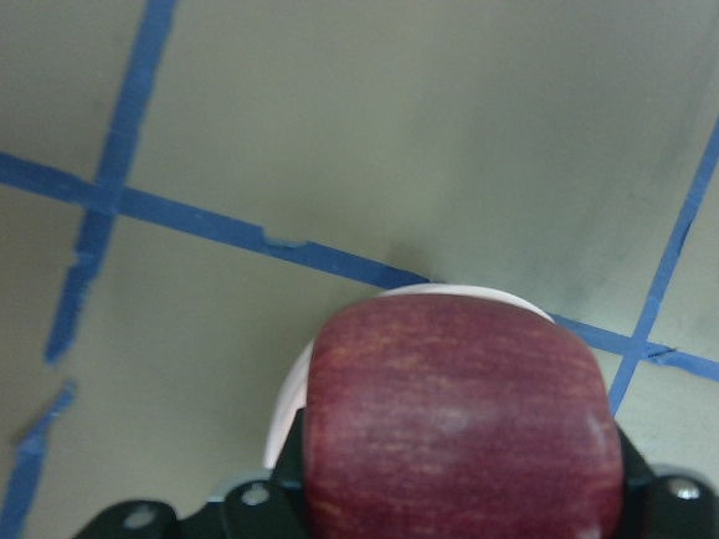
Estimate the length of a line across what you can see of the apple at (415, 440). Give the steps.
Real span: about 6.6 cm
Edges: (303, 440), (619, 440)
Apparent span = 619 - 303 = 316 px
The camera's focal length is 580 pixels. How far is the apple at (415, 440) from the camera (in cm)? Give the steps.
Depth = focal length * real span / apparent span = 580 * 6.6 / 316 = 12.1 cm
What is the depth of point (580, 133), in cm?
25.2
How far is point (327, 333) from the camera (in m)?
0.137
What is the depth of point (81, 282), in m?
0.205
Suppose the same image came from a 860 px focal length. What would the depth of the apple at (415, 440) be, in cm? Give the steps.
Depth = focal length * real span / apparent span = 860 * 6.6 / 316 = 18.0 cm
